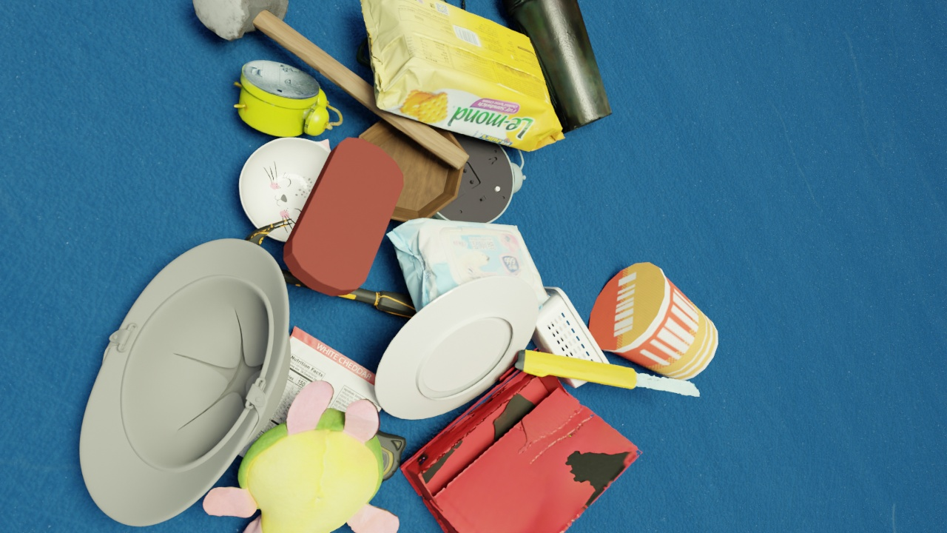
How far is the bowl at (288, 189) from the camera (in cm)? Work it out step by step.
Edge pixels: (327, 139), (277, 240)
True size ≈ 12.4 cm
Size in the image = √((327 - 277)² + (240 - 139)²) = 113 px
Focal length ≈ 680 px
Distance from the camera = focal length · true size / size in the image = 680 · 12.4 / 113 = 74.6 cm
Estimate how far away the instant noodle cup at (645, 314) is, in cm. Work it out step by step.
Edge pixels: (607, 282), (697, 375)
True size ≈ 16.6 cm
Size in the image = √((697 - 607)² + (375 - 282)²) = 129 px
Distance from the camera = focal length · true size / size in the image = 680 · 16.6 / 129 = 87.5 cm
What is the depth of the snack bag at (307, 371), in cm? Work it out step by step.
Edge pixels: (262, 430), (373, 373)
True size ≈ 13.4 cm
Size in the image = √((373 - 262)² + (430 - 373)²) = 125 px
Distance from the camera = focal length · true size / size in the image = 680 · 13.4 / 125 = 72.9 cm
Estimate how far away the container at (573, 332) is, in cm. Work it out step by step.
Edge pixels: (547, 287), (578, 386)
True size ≈ 12.9 cm
Size in the image = √((578 - 547)² + (386 - 287)²) = 104 px
Distance from the camera = focal length · true size / size in the image = 680 · 12.9 / 104 = 84.3 cm
